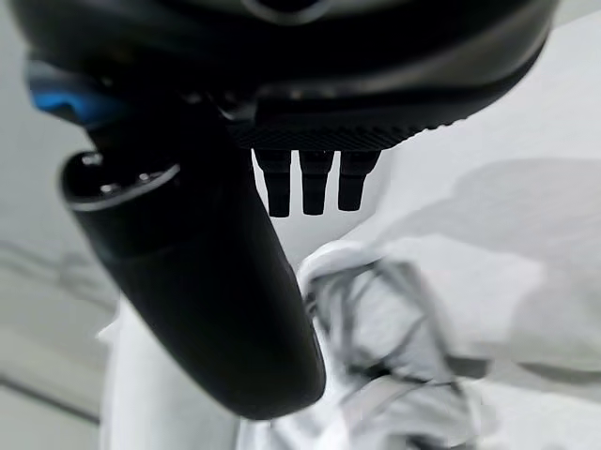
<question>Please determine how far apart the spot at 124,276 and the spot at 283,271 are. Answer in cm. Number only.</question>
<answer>3.8</answer>
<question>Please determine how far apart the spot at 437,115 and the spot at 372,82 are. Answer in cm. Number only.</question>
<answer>1.9</answer>
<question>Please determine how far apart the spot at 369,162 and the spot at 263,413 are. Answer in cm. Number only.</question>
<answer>10.2</answer>
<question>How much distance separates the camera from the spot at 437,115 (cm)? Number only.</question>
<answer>6.1</answer>
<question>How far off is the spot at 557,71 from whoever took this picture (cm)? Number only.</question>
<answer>27.6</answer>
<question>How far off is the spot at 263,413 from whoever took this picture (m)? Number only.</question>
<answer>0.097</answer>
